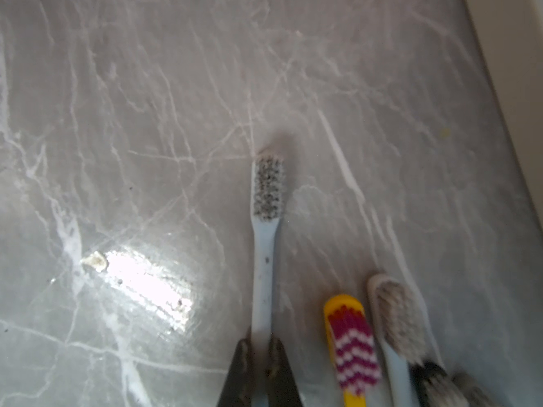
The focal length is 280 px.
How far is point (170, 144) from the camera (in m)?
0.093
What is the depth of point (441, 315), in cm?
9.5
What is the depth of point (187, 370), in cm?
9.9
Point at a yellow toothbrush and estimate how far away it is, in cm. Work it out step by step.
Location: (348, 332)
Edges: (336, 375), (379, 367)
Apparent size = sqrt((379 - 336)^2 + (375 - 367)^2) = 44 px
Real size: about 1.3 cm
Distance from the camera = focal length * real size / apparent size = 280 * 1.3 / 44 = 8.3 cm
